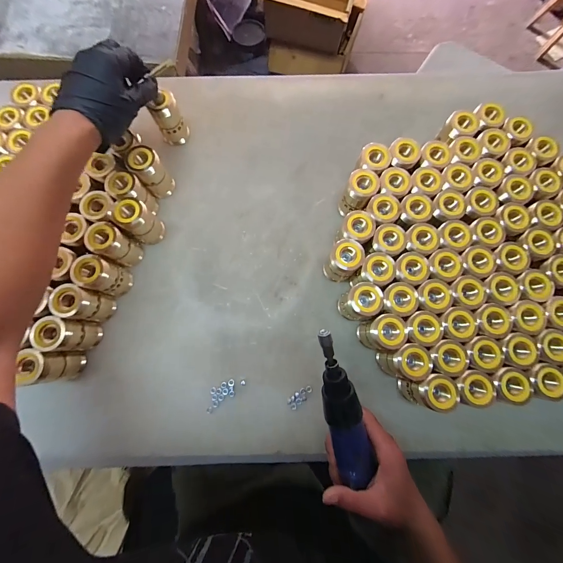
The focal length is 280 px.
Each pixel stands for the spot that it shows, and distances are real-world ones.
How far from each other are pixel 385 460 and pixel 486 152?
418mm

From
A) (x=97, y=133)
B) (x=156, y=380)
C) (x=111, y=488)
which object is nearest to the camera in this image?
(x=97, y=133)

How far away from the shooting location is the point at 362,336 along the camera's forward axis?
0.384 metres

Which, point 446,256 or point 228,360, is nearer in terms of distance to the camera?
point 446,256

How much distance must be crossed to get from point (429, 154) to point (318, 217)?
0.172 meters

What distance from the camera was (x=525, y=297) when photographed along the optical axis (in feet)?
1.125

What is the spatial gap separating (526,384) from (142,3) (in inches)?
34.28

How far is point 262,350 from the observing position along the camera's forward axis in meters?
0.388

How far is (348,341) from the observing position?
39.9 centimetres

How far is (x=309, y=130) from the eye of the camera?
460 millimetres

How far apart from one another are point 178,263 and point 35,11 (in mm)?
600

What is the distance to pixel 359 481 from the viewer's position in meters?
0.305

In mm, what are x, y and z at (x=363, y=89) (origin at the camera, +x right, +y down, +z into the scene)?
(139, -324, 476)

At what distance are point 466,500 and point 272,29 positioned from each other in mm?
2355

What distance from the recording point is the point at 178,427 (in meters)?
0.365

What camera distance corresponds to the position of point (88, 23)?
53.4 cm

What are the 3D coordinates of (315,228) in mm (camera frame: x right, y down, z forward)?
(53, -82, 436)

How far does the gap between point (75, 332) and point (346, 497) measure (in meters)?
0.359

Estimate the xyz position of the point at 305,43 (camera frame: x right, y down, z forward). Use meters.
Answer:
(0.103, -1.028, 1.217)

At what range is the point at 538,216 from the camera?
0.364 metres

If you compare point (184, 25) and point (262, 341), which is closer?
point (262, 341)

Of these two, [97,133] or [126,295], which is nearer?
[97,133]

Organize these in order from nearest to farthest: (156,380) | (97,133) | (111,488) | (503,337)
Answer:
1. (97,133)
2. (503,337)
3. (156,380)
4. (111,488)
